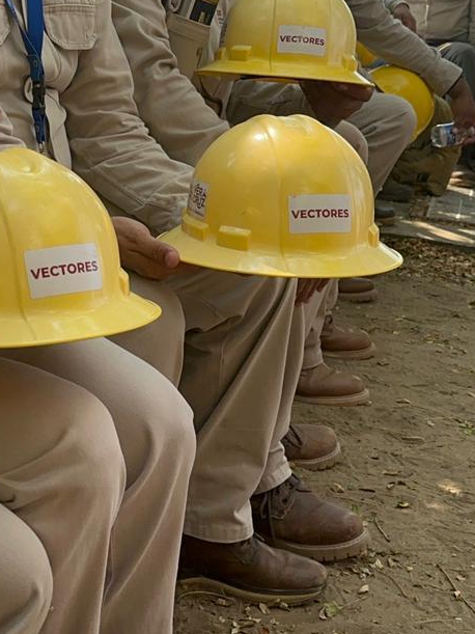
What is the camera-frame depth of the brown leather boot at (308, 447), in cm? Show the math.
Edges: (283, 447), (341, 447)
Physical size across the line of sight ≈ 18.5 cm
Size in the image = 341 − 283 = 58 px
Focal length ≈ 1170 px
Distance from the camera = focal length × physical size ÷ size in the image = 1170 × 18.5 ÷ 58 = 373.2 cm
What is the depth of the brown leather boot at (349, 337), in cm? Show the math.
Edges: (322, 328), (373, 354)
Physical size across the line of sight ≈ 23.6 cm
Size in the image = √((373 − 322)² + (354 − 328)²) = 57 px
Distance from the camera = focal length × physical size ÷ size in the image = 1170 × 23.6 ÷ 57 = 484.4 cm
